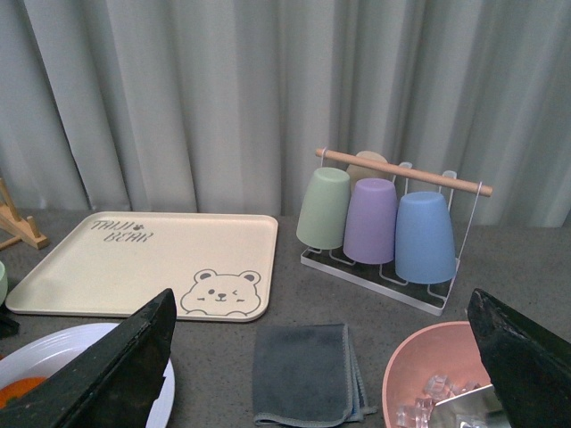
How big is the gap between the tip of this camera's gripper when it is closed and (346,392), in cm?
33.6

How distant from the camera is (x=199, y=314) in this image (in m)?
0.498

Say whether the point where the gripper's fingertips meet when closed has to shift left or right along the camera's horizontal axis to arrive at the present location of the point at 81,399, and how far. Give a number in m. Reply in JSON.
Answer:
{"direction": "left", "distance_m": 0.043}

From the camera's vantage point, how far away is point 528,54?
580 mm

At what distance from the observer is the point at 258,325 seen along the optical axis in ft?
1.589

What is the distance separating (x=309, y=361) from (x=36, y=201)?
2.281ft

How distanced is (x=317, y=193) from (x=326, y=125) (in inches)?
7.46

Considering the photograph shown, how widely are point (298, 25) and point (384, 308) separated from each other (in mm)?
470

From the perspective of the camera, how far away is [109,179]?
2.345ft

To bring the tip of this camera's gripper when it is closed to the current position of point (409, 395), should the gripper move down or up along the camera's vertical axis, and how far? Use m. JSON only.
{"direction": "down", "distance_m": 0.155}

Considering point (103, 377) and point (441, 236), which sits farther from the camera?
point (441, 236)

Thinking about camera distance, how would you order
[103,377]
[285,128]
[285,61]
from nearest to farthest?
[103,377] < [285,61] < [285,128]

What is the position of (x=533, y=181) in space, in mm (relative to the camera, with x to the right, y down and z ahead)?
(489, -74, 696)

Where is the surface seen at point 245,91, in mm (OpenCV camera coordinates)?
(-69, -218, 606)

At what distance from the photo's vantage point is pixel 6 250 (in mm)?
635

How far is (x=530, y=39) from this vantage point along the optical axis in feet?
1.873

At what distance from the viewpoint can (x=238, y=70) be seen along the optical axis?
584mm

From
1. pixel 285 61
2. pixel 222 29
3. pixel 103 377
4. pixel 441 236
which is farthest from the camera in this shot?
pixel 285 61

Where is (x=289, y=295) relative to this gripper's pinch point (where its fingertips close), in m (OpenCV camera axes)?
(-0.003, 0.093, 0.435)

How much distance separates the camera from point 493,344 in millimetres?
90

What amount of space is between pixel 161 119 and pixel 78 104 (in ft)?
0.469

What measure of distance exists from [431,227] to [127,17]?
1.794 ft

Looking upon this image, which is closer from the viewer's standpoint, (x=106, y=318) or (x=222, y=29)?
(x=106, y=318)

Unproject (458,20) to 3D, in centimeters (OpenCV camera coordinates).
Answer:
(27.4, -31.8, 56.2)

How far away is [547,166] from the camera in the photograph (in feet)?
2.223

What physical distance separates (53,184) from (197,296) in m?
0.446

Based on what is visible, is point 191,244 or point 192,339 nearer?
point 192,339
